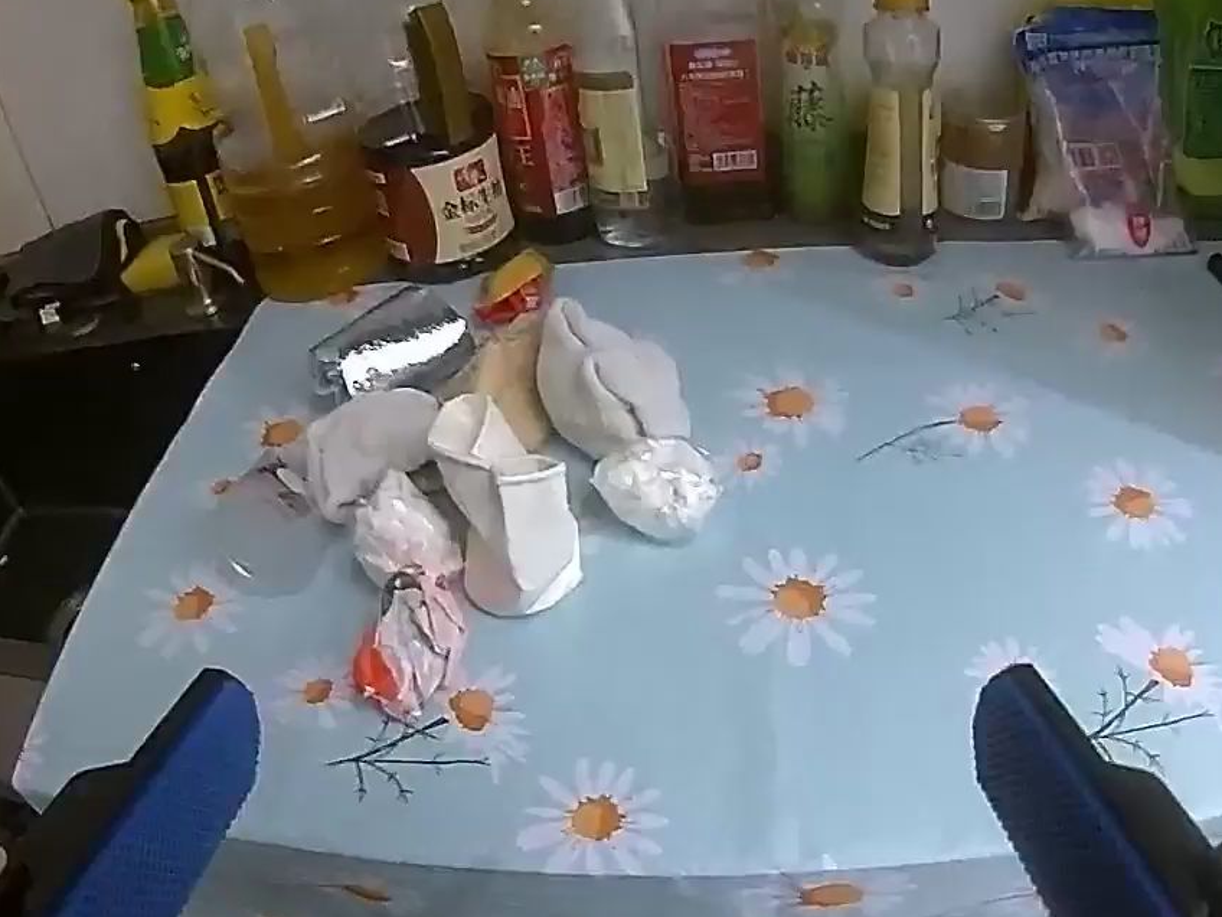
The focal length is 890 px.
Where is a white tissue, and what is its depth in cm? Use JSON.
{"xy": [662, 485], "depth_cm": 39.9}
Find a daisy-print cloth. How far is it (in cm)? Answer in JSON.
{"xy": [686, 803], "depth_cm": 31.7}
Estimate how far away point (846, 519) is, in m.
0.41
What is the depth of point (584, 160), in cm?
61.8
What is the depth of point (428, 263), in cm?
62.3
